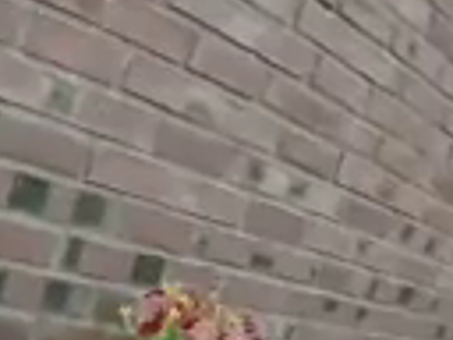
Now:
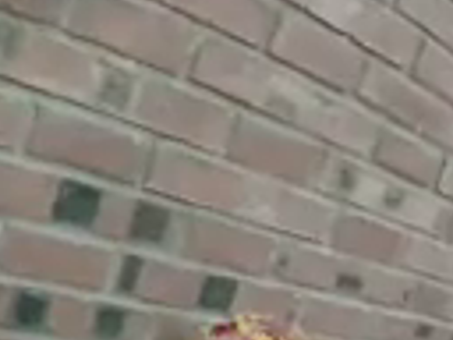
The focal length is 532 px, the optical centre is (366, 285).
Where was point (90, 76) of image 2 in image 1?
[40, 87]
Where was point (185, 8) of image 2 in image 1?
[119, 31]
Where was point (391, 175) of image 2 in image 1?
[295, 168]
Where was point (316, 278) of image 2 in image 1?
[233, 257]
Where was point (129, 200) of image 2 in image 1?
[72, 190]
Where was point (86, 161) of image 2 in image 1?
[37, 157]
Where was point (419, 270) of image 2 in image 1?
[323, 251]
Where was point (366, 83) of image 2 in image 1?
[270, 91]
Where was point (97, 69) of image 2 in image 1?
[46, 81]
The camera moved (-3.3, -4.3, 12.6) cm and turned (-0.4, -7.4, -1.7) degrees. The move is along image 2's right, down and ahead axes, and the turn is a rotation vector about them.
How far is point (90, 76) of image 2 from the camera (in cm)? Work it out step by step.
In image 1: (40, 87)
Lens distortion: too large to triangulate
Depth by eye ~ 44.9 cm
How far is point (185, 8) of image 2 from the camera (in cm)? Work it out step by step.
In image 1: (119, 31)
Lens distortion: too large to triangulate
Depth by eye ~ 47.1 cm
